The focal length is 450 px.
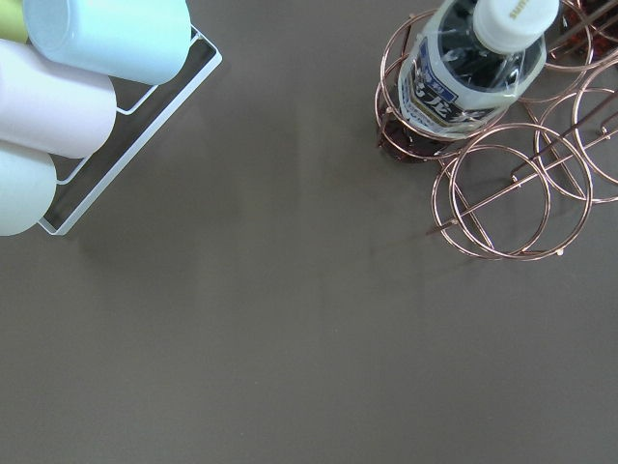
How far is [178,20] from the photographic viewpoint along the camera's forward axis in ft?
1.04

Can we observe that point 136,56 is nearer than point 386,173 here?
Yes

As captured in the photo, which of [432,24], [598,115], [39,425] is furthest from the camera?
[39,425]

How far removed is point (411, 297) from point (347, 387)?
0.10m

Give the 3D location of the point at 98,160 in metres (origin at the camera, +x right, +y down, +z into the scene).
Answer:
(-0.198, -0.069, 0.421)

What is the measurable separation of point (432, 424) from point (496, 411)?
57mm

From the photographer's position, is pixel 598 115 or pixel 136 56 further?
pixel 598 115

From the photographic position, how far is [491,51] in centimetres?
21.1

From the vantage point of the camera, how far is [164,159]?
41.9 cm

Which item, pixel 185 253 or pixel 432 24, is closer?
pixel 432 24

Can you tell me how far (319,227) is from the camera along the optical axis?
15.97 inches

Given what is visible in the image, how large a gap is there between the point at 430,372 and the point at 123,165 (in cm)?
33.6

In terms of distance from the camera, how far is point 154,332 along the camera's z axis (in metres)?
0.41

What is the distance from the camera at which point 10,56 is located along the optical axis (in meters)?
0.27

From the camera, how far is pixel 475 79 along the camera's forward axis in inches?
8.70

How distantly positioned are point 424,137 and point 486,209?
0.390 feet

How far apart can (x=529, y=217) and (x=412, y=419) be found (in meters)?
0.20

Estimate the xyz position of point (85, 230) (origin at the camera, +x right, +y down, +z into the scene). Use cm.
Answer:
(-21.1, -0.4, 42.2)

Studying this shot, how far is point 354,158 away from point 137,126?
0.671 feet

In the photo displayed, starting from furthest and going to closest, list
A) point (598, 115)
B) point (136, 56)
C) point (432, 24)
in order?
1. point (598, 115)
2. point (136, 56)
3. point (432, 24)

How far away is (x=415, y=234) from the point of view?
399 mm

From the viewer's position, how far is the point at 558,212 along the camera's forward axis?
0.39 m

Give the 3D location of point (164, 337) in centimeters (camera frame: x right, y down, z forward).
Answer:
(-13.3, 9.5, 41.2)
